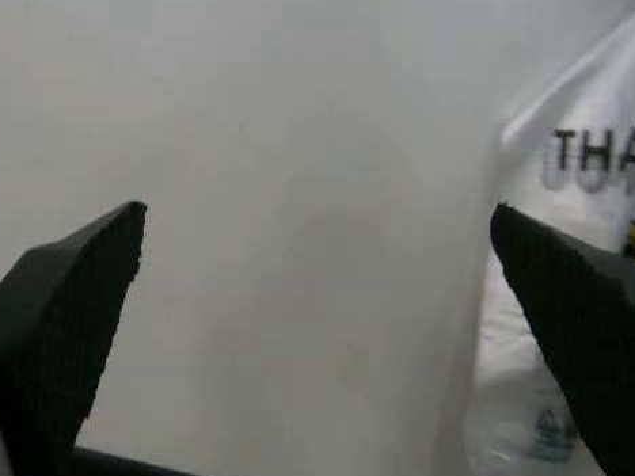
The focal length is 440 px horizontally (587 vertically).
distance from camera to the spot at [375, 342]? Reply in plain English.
Around 51.5 cm.
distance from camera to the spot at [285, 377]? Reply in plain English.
Around 52.3 cm.
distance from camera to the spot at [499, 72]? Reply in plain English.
Around 45.2 cm.
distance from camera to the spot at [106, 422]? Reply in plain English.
Around 53.2 cm.
